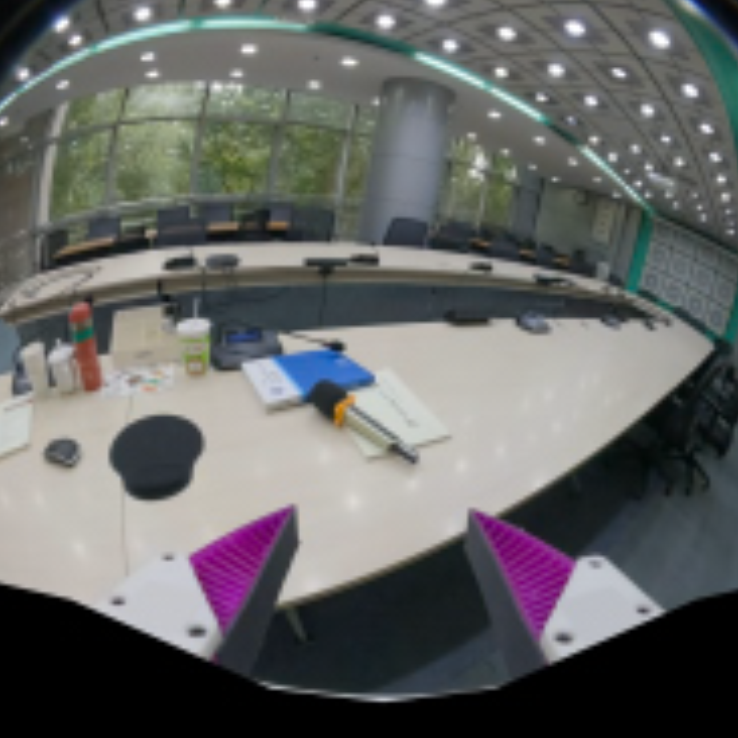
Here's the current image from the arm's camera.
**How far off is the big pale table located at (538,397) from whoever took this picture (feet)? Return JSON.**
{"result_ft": 3.3}

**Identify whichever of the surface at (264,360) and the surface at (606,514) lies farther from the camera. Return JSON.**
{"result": "surface at (606,514)"}

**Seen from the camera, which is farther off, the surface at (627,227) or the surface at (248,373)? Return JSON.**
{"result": "surface at (627,227)"}

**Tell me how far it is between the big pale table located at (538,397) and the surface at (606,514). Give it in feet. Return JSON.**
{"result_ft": 4.1}

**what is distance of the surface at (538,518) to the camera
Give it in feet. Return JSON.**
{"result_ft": 5.0}

